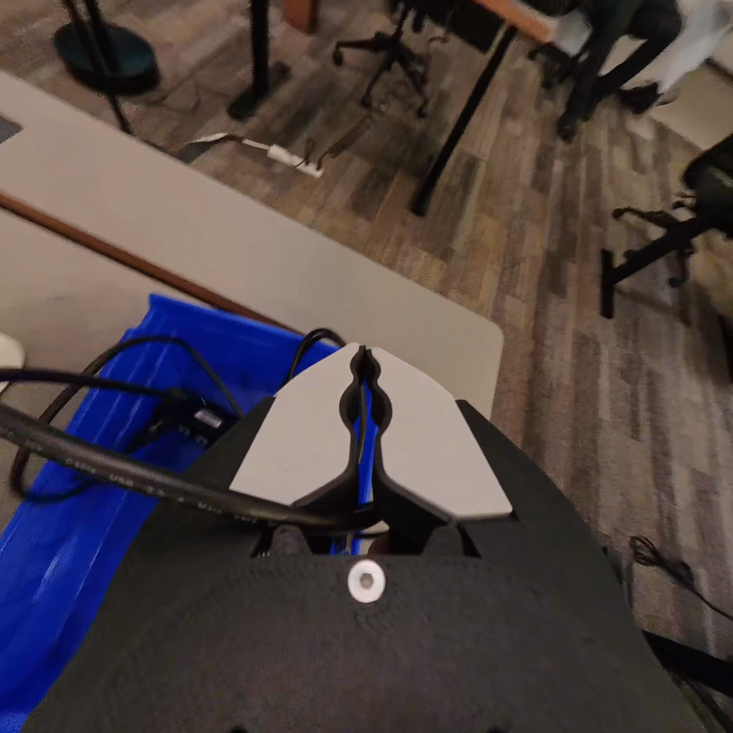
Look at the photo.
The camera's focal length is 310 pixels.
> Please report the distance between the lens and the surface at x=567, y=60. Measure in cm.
293.4 cm
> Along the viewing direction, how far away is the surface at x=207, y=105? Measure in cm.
153.2 cm
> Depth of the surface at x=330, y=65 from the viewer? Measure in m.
1.940 m
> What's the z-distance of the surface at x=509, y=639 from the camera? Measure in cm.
4.4 cm
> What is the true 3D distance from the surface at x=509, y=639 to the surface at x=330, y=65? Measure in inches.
107.2 in
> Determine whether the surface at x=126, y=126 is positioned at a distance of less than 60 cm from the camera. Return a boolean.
False
